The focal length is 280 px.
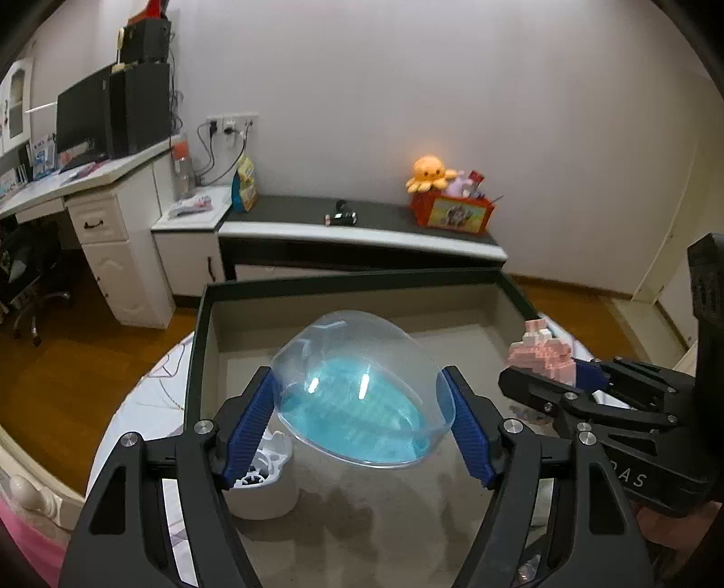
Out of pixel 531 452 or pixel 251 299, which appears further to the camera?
pixel 251 299

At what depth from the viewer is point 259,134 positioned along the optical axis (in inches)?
39.88

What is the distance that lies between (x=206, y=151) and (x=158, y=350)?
90.4cm

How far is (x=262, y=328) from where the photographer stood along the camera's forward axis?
0.744ft

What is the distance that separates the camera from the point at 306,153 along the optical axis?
1.095 meters

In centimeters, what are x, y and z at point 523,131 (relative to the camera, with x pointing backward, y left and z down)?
(-101.5, -83.4, -82.1)

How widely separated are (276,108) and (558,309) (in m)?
2.010

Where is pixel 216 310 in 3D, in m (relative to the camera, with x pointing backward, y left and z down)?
(-0.202, 0.110, 0.011)

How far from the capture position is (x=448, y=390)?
101 mm

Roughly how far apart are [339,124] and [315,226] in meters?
0.474

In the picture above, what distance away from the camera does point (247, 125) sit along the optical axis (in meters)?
0.967

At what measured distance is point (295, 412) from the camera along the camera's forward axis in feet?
0.331

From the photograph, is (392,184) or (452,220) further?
(392,184)

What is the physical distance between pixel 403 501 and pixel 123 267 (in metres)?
1.147

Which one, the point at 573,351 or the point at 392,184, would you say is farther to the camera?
the point at 392,184

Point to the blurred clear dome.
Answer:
[362,394]

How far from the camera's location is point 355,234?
1.008m

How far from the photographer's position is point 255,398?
0.091 metres
